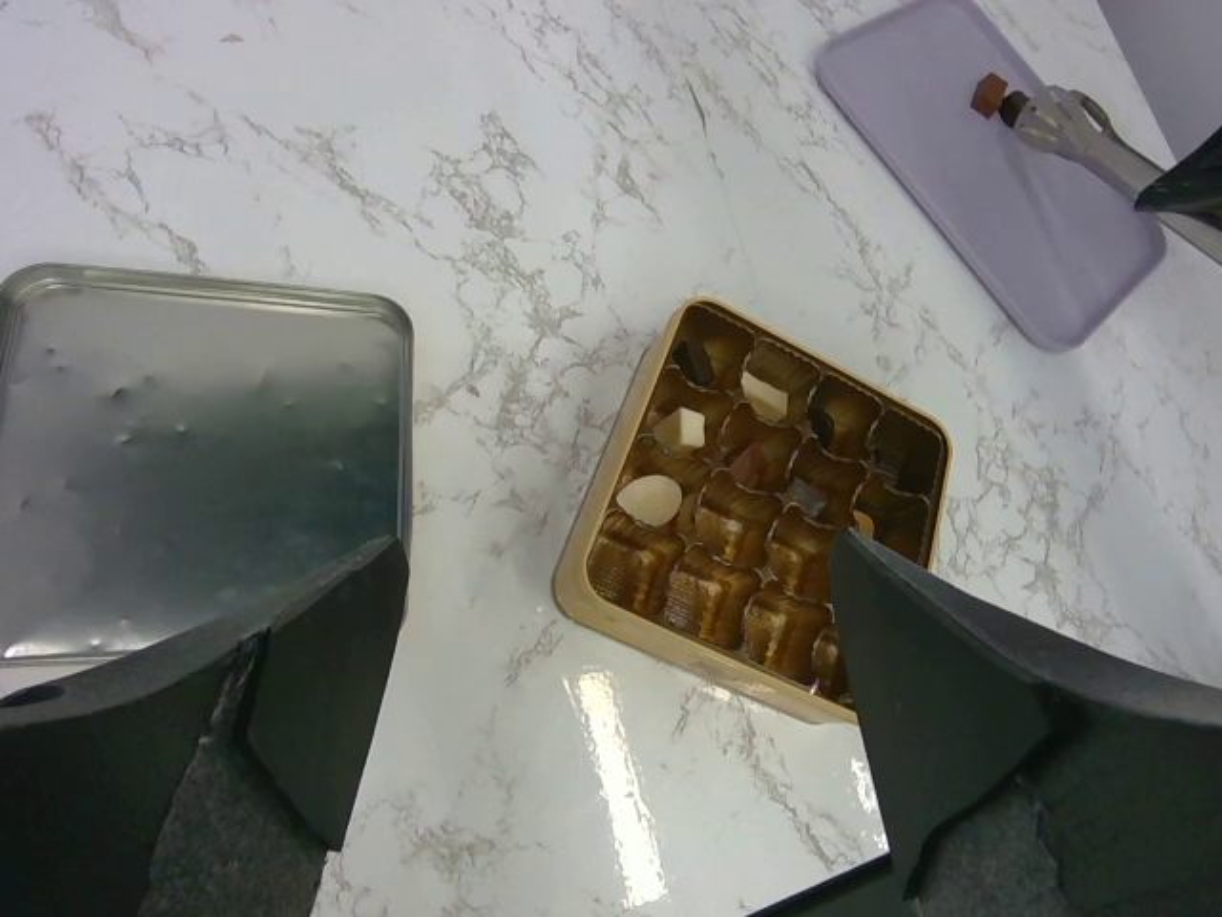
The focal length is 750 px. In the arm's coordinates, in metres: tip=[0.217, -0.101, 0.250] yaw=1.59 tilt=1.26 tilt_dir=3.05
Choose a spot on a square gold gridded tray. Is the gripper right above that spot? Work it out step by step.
Square gold gridded tray: pixel (718, 591)
Spot straight below the gripper: (467, 667)
Error right in the picture ~ 0.126 m
Error up in the picture ~ 0.040 m
Picture right, in the arm's axes = (cos(yaw), sin(yaw)) = (cos(1.59), sin(1.59)) = (-0.019, 1.000)
Picture up, in the arm's axes = (-sin(yaw), cos(yaw)) = (-1.000, -0.019)
Move = error right * picture right + error up * picture up = 0.126 * (-0.019, 1.000) + 0.040 * (-1.000, -0.019) = (-0.042, 0.125) m
Target = tip + move = (0.217, -0.101) + (-0.042, 0.125) = (0.175, 0.024) m
Distance to move = sqrt((-0.042)**2 + 0.125**2) = 0.132 m
Lined up (within 0.02 m)? 0.132 >= 0.02, so no
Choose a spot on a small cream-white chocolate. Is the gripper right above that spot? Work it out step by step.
Small cream-white chocolate: pixel (680, 430)
Spot straight below the gripper: (467, 667)
Error right in the picture ~ 0.098 m
Error up in the picture ~ 0.118 m
Picture right, in the arm's axes = (cos(yaw), sin(yaw)) = (cos(1.59), sin(1.59)) = (-0.019, 1.000)
Picture up, in the arm's axes = (-sin(yaw), cos(yaw)) = (-1.000, -0.019)
Move = error right * picture right + error up * picture up = 0.098 * (-0.019, 1.000) + 0.118 * (-1.000, -0.019) = (-0.120, 0.096) m
Target = tip + move = (0.217, -0.101) + (-0.120, 0.096) = (0.097, -0.005) m
Distance to move = sqrt((-0.120)**2 + 0.096**2) = 0.154 m
Lined up (within 0.02 m)? 0.154 >= 0.02, so no
